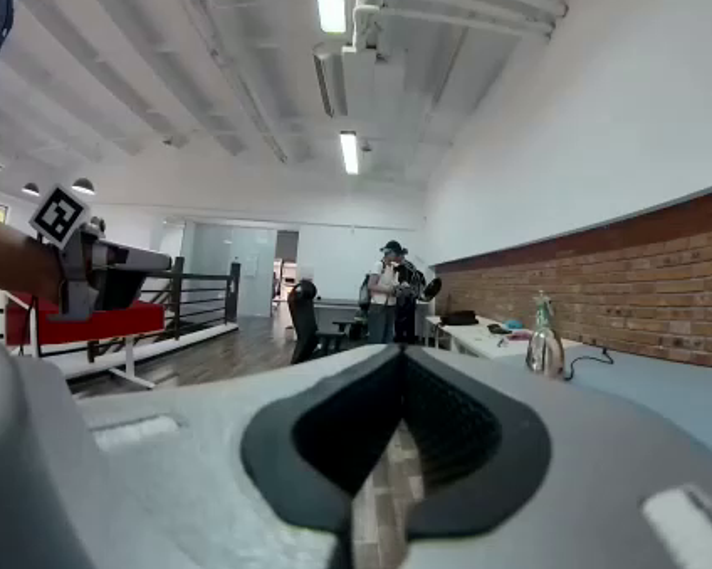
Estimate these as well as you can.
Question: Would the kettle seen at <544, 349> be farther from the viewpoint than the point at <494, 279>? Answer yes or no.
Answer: No.

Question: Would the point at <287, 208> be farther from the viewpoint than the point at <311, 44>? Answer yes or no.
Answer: Yes.

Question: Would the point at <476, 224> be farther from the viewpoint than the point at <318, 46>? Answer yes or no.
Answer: Yes.

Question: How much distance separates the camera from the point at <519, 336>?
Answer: 1.41 m.

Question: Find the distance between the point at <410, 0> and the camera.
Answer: 0.94 m.

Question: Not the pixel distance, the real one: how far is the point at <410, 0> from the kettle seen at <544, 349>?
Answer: 2.01 m.

